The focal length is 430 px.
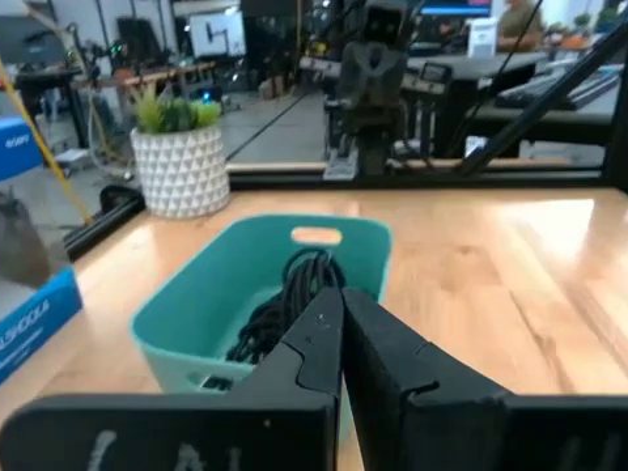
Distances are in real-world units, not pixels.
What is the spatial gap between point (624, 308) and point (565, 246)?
0.412ft

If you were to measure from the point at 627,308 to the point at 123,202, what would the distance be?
0.645 meters

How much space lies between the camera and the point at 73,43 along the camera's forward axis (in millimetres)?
4084

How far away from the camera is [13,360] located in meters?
0.335

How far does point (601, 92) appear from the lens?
85.6cm

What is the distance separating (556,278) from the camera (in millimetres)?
435

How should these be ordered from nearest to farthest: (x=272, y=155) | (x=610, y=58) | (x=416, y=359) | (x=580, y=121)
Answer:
(x=416, y=359), (x=610, y=58), (x=580, y=121), (x=272, y=155)

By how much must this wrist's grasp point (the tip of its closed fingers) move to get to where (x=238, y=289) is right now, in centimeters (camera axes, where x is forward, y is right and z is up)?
(28.3, -7.6, -3.0)

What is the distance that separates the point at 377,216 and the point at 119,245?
35.8cm

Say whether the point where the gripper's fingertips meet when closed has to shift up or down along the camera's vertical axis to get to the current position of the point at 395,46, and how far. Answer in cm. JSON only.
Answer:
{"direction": "up", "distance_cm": 24.4}

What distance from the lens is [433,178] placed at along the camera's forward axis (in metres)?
0.702

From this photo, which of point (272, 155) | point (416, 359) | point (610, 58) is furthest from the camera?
point (272, 155)

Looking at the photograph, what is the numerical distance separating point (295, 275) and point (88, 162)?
15.952 ft

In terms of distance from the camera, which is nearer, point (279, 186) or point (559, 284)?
point (559, 284)

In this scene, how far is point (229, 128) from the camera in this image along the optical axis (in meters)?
5.668

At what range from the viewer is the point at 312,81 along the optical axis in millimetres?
522

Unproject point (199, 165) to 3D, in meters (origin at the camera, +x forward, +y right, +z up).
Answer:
(0.613, -0.168, 0.102)

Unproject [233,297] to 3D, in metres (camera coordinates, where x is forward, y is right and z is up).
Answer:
(0.382, -0.074, -0.056)

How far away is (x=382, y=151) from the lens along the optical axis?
690 mm

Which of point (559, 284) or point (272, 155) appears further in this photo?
point (272, 155)

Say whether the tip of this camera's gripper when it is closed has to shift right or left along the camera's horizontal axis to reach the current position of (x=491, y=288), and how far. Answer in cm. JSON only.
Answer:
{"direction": "right", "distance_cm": 16.9}

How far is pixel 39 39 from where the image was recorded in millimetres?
3926

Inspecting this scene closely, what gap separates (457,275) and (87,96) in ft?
16.648

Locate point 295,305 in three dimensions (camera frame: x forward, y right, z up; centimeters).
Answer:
(31.5, -1.5, -5.2)

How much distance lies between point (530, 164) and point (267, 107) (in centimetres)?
586.5

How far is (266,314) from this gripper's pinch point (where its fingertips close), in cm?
22.1

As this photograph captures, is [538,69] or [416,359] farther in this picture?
[538,69]
